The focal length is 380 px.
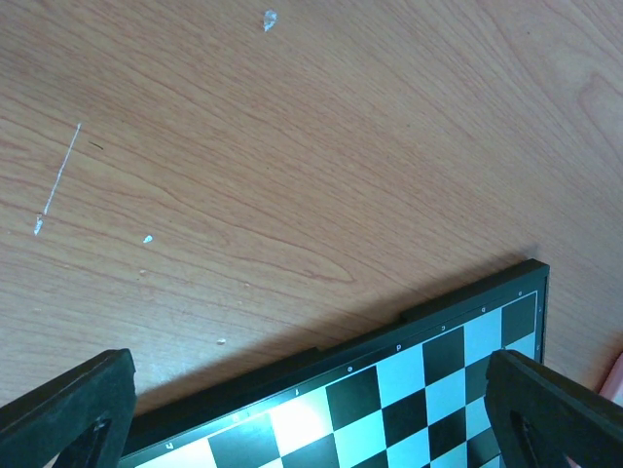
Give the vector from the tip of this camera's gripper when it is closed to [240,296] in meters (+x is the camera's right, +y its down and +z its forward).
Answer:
(-0.034, -0.005, 0.092)

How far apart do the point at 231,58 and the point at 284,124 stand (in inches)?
1.39

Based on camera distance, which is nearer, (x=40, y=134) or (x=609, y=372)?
(x=40, y=134)

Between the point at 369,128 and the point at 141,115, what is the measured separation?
0.11 meters

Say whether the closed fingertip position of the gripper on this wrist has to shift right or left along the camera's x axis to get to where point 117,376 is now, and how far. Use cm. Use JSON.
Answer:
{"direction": "left", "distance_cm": 4.4}

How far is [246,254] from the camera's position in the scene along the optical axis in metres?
0.18

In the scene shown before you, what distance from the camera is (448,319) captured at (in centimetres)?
22.4

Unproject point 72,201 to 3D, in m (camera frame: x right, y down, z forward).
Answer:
(-0.093, -0.014, 0.150)

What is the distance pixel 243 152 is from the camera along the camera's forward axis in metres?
0.17

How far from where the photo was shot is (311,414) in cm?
20.1

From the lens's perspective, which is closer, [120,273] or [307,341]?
[120,273]

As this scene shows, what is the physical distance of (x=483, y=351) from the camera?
24.3cm

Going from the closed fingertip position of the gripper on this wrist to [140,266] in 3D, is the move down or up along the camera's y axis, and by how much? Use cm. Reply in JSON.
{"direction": "up", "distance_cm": 2.1}

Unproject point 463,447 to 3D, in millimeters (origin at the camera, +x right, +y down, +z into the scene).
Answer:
(108, 146, 261)

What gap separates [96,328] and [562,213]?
0.968 feet

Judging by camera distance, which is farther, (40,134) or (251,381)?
(251,381)

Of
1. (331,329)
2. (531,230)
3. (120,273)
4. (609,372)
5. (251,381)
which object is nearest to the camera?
(120,273)

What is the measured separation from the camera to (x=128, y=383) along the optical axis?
9.2cm

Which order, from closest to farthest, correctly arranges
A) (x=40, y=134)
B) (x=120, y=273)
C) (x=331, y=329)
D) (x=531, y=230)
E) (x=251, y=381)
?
(x=40, y=134), (x=120, y=273), (x=251, y=381), (x=331, y=329), (x=531, y=230)

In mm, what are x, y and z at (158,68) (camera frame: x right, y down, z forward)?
(-59, -66, 150)

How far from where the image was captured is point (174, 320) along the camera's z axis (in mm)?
177

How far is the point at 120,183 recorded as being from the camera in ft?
0.51

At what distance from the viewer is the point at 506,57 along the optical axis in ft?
0.70

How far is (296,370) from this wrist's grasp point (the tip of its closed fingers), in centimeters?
10.5

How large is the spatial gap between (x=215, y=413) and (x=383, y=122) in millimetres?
165

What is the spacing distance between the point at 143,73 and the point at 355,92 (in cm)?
9.5

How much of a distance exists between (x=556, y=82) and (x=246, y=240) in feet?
0.70
